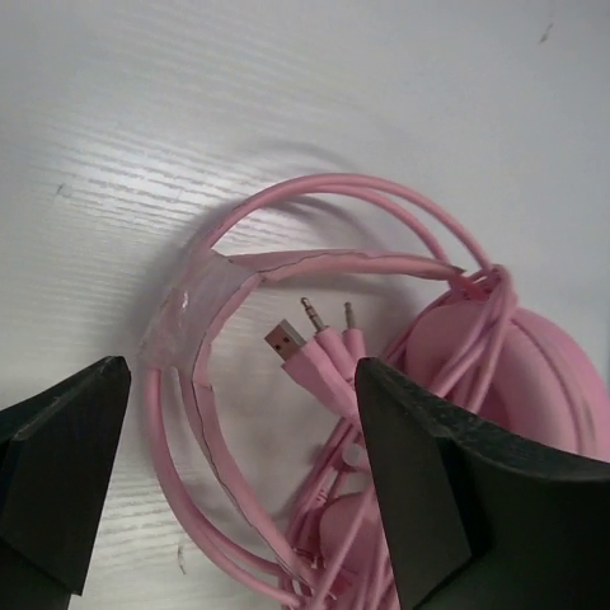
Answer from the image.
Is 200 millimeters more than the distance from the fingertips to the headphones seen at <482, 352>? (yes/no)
Yes.
